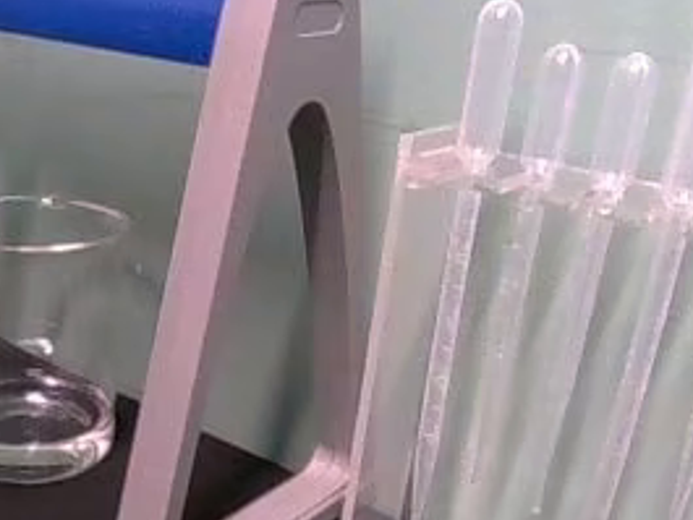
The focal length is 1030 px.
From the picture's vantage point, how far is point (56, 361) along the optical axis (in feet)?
1.483

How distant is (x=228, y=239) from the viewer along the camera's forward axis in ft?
1.136

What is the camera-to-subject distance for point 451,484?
0.451 meters

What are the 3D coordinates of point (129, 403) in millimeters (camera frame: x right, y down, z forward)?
(-117, 77, 546)

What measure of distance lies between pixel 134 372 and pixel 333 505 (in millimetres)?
154

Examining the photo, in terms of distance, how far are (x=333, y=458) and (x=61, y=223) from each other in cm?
17.6

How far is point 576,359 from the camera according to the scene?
408 mm

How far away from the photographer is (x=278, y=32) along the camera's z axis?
0.340 m

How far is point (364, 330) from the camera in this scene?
1.469 ft

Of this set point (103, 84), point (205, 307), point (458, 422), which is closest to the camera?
point (205, 307)

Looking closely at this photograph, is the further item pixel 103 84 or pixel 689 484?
pixel 103 84

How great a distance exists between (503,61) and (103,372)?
23.8cm

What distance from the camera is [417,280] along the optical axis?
386mm

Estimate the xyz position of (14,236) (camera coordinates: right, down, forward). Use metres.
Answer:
(-0.163, -0.012, 0.496)

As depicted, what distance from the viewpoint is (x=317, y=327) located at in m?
0.445

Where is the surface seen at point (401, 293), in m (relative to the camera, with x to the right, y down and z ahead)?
(0.019, 0.013, 0.382)

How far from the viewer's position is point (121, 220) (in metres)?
0.482

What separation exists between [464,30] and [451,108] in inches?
1.18

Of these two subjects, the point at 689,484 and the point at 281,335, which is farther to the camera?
the point at 281,335

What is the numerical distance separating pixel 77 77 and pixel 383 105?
0.188 m

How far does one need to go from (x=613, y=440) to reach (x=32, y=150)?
35.3 cm

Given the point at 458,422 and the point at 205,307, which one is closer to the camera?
the point at 205,307

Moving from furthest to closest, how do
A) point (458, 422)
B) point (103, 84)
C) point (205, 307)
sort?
1. point (103, 84)
2. point (458, 422)
3. point (205, 307)
